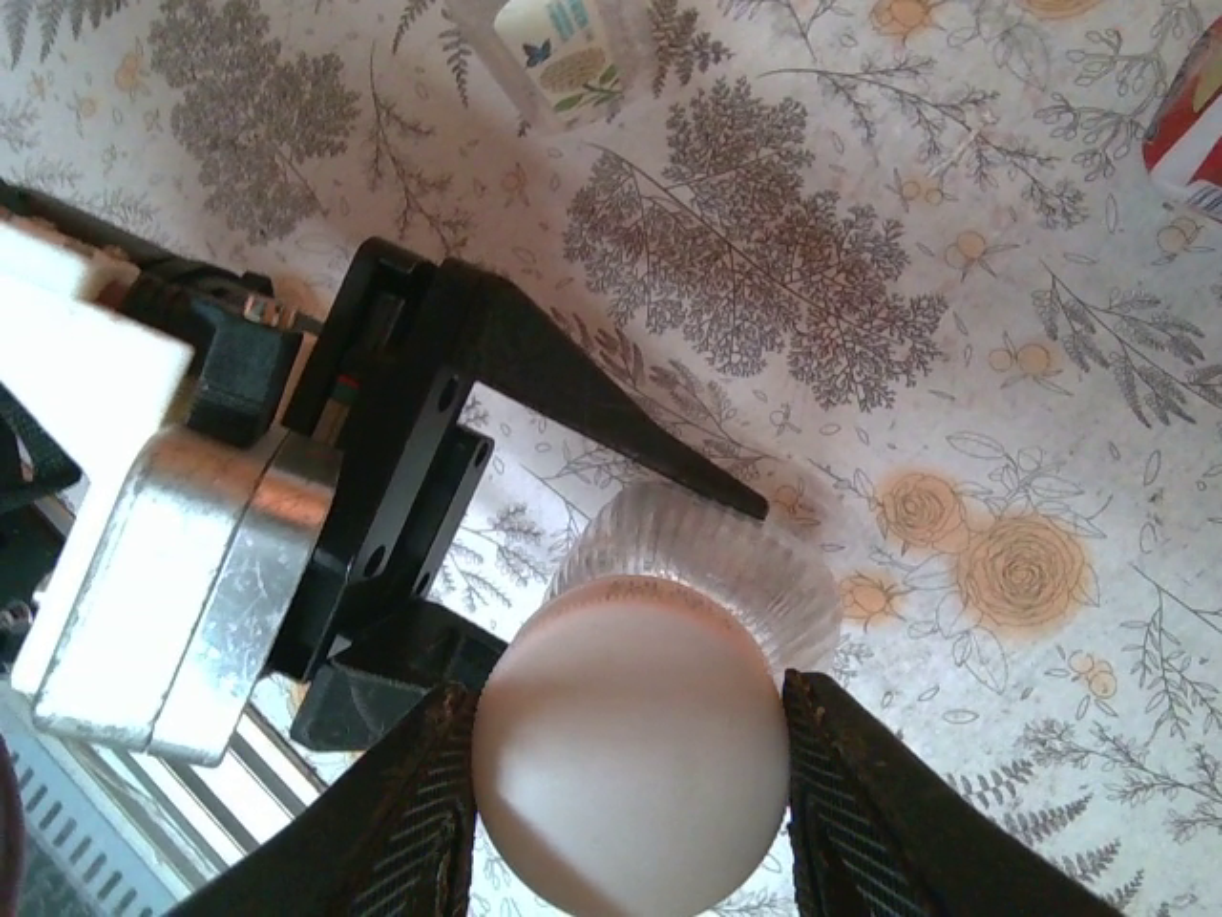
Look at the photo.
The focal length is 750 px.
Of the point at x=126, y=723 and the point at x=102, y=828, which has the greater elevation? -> the point at x=126, y=723
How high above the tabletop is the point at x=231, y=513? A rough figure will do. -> 21 cm
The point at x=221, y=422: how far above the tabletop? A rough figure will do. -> 21 cm
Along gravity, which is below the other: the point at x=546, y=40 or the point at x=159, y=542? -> the point at x=546, y=40
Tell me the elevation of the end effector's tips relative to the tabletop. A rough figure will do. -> 20 cm
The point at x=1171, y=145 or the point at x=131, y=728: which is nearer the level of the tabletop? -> the point at x=1171, y=145
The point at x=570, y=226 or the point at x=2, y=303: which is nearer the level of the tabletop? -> the point at x=570, y=226
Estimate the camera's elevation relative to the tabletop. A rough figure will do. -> 29 cm
